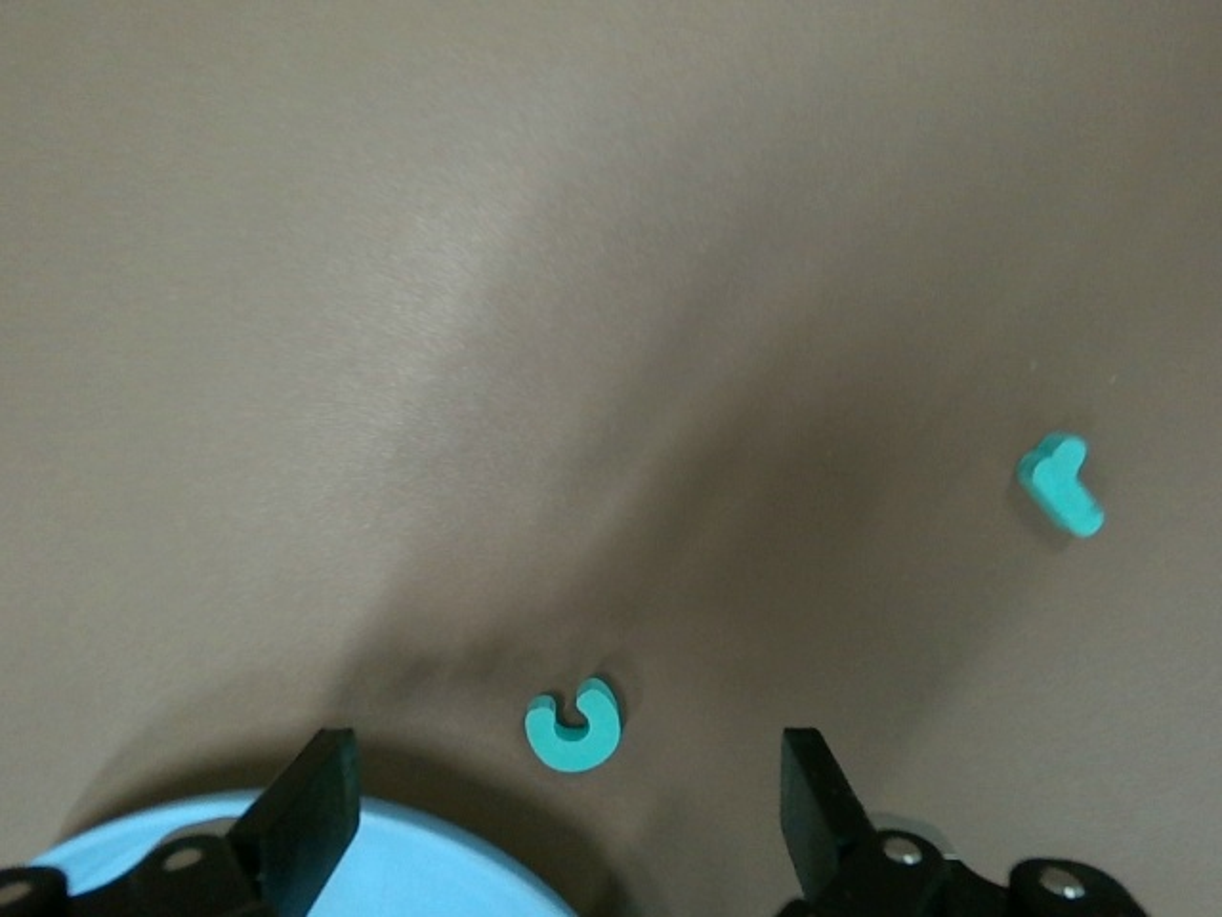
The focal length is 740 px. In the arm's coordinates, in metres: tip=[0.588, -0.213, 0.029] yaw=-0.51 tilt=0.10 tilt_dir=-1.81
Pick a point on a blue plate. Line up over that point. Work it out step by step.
Blue plate: pixel (413, 881)
Spot straight below the gripper: (574, 673)
Gap right in the image ≈ -0.045 m
Gap up in the image ≈ -0.055 m
Image right, in the arm's axes = (cos(yaw), sin(yaw)) = (cos(-0.51), sin(-0.51)) = (0.873, -0.488)
Image up, in the arm's axes = (-sin(yaw), cos(yaw)) = (0.488, 0.873)
Move = gap right × image right + gap up × image up = -0.045 × (0.873, -0.488) + (-0.055) × (0.488, 0.873) = (-0.066, -0.026) m
Target = tip + move = (0.588, -0.213) + (-0.066, -0.026) = (0.522, -0.239) m
Length of the move = √((-0.066)² + (-0.026)²) = 0.071 m
Lined up before the move (within 0.02 m)? 0.071 ≥ 0.02, so no
